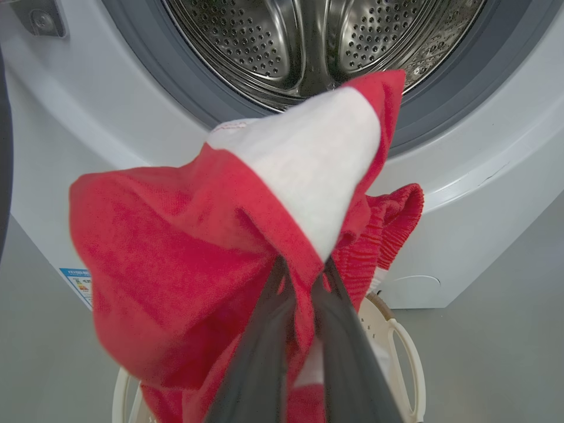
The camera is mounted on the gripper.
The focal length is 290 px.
The depth at the spot at pixel (483, 30) is 205 millimeters.
In this image, the depth of the spot at pixel (3, 326) is roughly 411 millimeters.
By my estimate, the washing machine near (465, 164) is 269 millimeters from the camera.
The camera sees the spot at pixel (92, 24) at a depth of 188 millimeters.
The depth of the spot at pixel (405, 127) is 248 millimeters.
